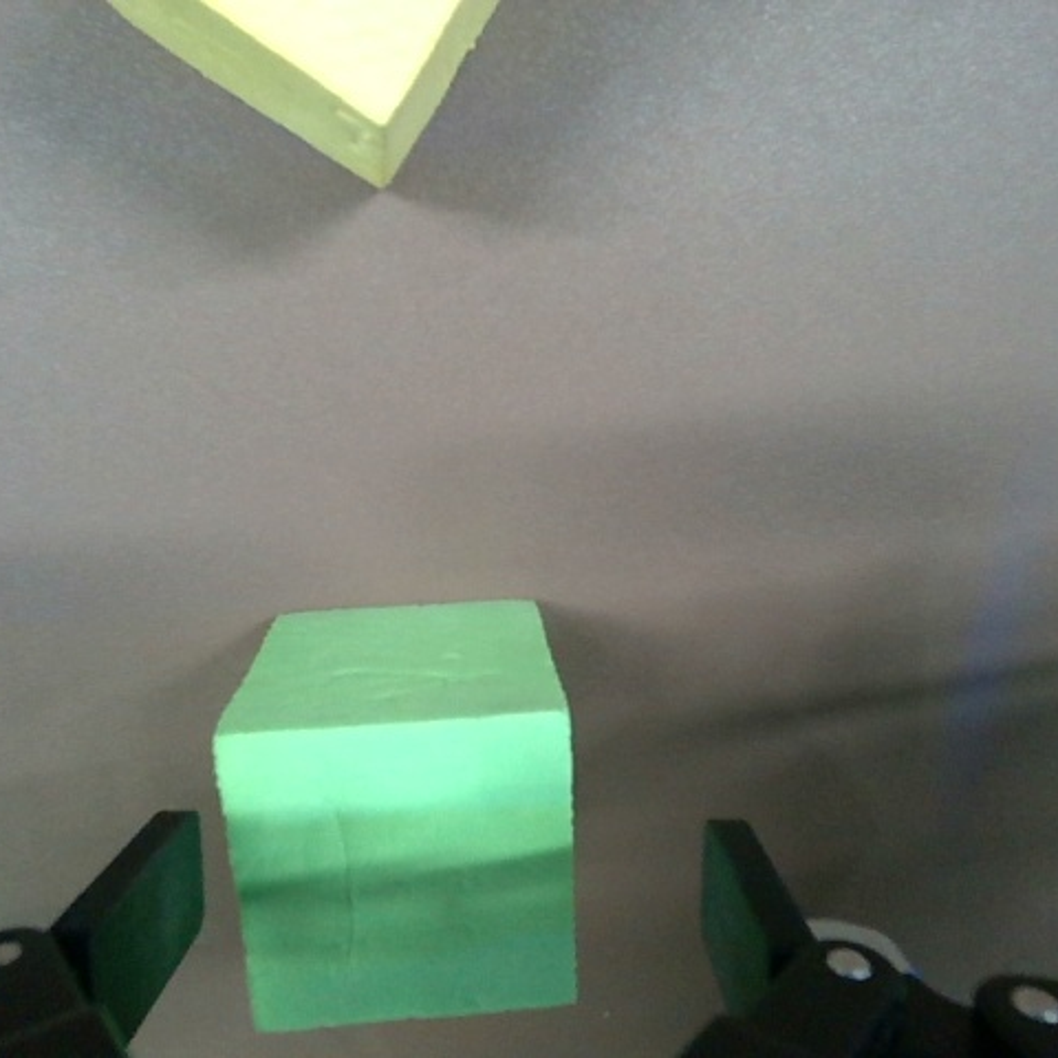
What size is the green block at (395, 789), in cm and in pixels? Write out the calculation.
Physical size ≈ 8.2 cm
Edge pixels: (380, 608), (416, 1017)
Apparent size = √((416 - 380)² + (1017 - 608)²) = 411 px
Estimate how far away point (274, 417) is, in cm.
18.5
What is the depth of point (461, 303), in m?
0.18
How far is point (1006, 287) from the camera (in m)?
0.20
